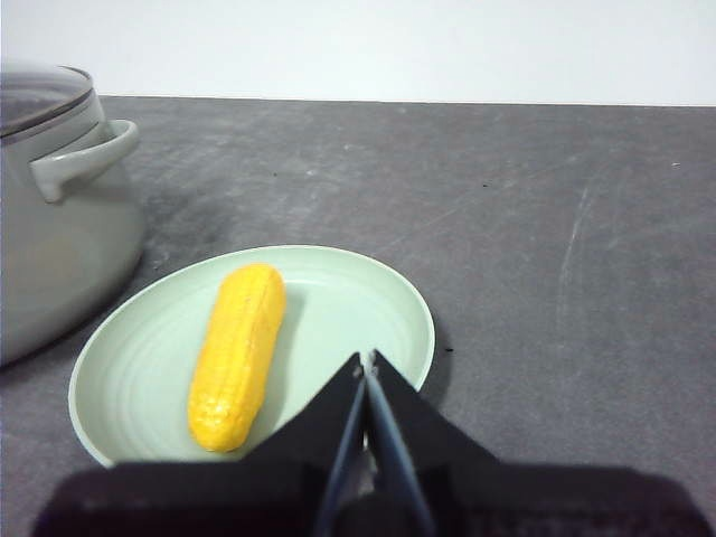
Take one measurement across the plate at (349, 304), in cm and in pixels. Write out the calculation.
True size ≈ 19.9 cm
Opposite edges: (71, 417), (412, 285)
Size in pixels = √((412 - 71)² + (417 - 285)²) = 366 px
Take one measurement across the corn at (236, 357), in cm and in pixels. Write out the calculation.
True size ≈ 3.6 cm
Opposite edges: (203, 349), (270, 365)
Size in pixels = √((270 - 203)² + (365 - 349)²) = 69 px
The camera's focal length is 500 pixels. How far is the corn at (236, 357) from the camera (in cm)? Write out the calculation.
Distance = focal length · true size / size in pixels = 500 · 3.6 / 69 = 26.1 cm
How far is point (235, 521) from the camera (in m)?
0.053
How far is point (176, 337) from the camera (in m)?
0.324
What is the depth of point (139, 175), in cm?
57.5
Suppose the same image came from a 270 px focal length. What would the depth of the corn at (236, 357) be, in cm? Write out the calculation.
Distance = focal length · true size / size in pixels = 270 · 3.6 / 69 = 14.1 cm
